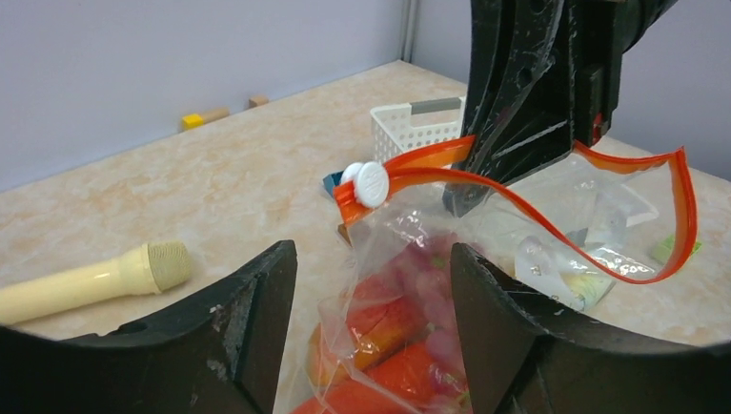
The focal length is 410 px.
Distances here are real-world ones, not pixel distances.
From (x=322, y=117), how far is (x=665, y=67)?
0.574m

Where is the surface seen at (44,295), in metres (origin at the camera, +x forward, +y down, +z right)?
(0.354, 0.076, -0.276)

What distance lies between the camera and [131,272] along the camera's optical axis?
367mm

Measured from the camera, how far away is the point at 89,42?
0.524 metres

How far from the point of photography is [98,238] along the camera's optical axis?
1.478 ft

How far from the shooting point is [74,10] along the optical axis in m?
0.497

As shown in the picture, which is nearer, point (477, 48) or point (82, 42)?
point (477, 48)

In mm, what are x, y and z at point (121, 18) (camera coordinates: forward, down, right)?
(537, -248, -321)

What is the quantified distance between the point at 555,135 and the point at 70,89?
590 millimetres

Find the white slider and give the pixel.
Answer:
[370,183]

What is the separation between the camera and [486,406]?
0.325 feet

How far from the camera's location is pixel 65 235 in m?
0.453

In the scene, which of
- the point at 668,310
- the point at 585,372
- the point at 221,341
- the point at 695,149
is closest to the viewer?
the point at 585,372

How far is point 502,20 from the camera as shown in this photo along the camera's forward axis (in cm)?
20.1

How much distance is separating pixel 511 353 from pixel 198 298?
6.9cm

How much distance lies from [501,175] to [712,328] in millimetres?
346

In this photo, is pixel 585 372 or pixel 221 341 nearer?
pixel 585 372

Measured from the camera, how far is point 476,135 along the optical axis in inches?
8.67
